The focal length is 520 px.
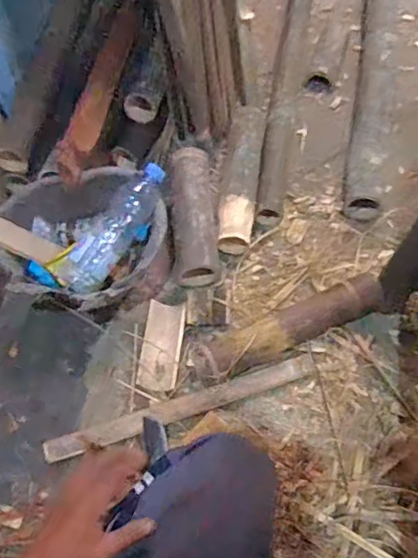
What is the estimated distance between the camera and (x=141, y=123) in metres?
1.145

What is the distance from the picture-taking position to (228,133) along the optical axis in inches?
46.17

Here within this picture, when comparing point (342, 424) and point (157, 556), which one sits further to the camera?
point (342, 424)

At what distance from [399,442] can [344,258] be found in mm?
371

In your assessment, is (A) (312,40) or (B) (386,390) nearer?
(B) (386,390)

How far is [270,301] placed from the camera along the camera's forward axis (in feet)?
3.231

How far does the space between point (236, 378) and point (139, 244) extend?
11.03 inches

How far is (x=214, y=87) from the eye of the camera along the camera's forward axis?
1.110 m

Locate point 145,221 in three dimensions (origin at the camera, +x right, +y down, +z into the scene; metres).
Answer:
(-0.107, -0.093, 0.890)

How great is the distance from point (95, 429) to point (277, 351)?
1.127ft

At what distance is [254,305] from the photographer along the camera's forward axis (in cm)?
97.5

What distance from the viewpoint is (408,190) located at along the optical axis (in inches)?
45.06

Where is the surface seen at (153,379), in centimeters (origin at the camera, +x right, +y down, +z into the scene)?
(-10.0, 18.0, 91.6)

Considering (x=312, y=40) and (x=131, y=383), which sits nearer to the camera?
(x=131, y=383)

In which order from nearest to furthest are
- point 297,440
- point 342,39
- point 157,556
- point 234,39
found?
1. point 157,556
2. point 297,440
3. point 234,39
4. point 342,39

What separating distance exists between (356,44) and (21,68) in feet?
2.621

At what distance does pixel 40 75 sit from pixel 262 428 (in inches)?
30.85

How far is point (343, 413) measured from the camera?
889 mm

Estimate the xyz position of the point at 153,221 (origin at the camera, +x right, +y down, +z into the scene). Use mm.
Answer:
(-95, -94, 896)

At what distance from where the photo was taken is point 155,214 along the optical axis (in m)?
0.891

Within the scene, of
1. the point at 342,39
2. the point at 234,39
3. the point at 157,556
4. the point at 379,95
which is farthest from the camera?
the point at 342,39

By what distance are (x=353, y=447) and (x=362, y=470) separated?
40 mm

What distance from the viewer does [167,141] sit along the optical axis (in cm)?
117.3
